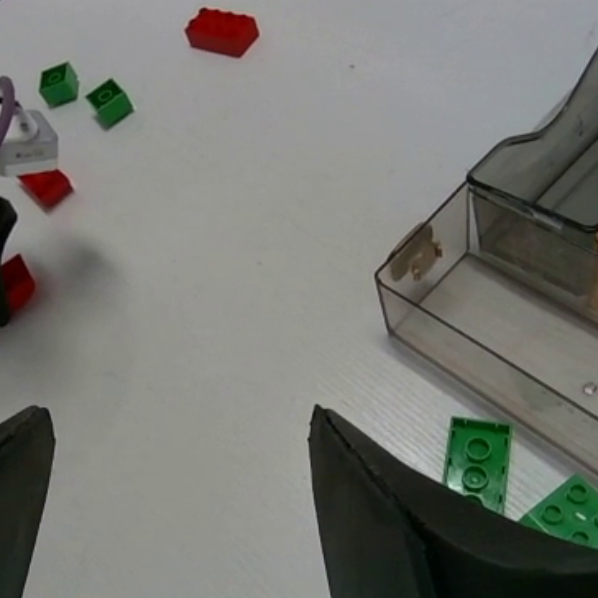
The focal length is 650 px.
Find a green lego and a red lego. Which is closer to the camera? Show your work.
Green lego: at (478, 442), depth ≈ 35.2 cm
Red lego: at (219, 32), depth ≈ 58.8 cm
Comparison: 35.2 < 58.8
Closer to the camera: green lego
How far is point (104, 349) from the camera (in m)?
0.483
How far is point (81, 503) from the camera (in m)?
0.428
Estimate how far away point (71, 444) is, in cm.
45.3
